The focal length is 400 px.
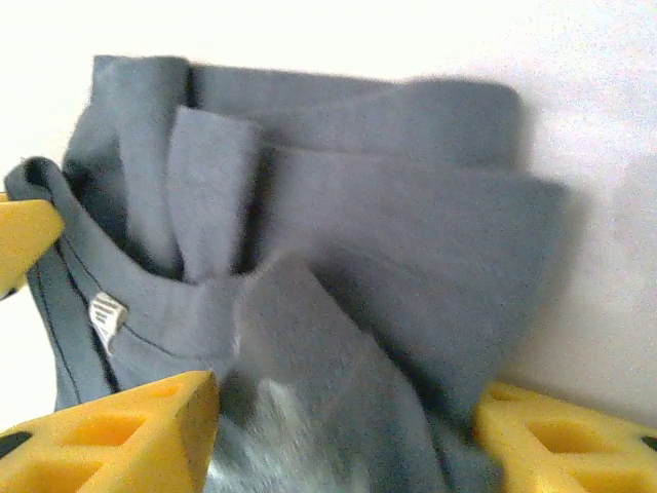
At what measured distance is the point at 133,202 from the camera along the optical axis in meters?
0.155

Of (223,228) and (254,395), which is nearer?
(254,395)

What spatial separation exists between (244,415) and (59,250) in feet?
0.498

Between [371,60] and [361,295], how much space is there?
59 millimetres

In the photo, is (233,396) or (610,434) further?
(233,396)

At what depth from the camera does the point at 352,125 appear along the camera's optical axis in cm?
10.5

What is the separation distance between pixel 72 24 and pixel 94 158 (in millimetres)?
104

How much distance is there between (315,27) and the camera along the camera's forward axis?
0.369 ft

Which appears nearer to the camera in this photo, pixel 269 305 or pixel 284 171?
pixel 269 305

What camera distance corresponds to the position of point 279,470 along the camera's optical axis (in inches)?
3.01

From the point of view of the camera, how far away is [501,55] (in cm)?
8.2

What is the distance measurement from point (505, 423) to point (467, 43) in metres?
0.076

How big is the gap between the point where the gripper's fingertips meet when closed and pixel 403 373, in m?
0.020

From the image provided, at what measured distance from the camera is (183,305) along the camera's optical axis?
0.403 feet

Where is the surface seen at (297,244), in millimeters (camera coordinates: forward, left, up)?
(112, 8, 0)

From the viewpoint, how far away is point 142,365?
13.1 centimetres

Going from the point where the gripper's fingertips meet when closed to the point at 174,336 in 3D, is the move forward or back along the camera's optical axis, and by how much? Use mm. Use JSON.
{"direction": "forward", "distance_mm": 29}

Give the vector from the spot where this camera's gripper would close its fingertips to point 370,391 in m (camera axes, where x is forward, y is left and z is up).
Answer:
(-0.022, -0.006, 0.008)

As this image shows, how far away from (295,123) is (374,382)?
7.8 cm

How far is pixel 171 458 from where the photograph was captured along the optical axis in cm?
6.9

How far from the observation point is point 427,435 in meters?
0.070

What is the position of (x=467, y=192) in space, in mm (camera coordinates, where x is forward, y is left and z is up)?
(80, -28, 11)

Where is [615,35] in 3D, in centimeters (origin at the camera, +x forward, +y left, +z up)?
(7.0, -5.1, 3.7)

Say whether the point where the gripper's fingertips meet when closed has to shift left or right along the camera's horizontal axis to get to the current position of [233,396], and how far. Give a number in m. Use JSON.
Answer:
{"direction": "left", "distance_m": 0.021}

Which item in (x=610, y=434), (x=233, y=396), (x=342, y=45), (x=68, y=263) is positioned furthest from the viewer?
(x=68, y=263)

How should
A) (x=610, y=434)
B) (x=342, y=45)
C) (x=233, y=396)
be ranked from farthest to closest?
(x=342, y=45), (x=233, y=396), (x=610, y=434)
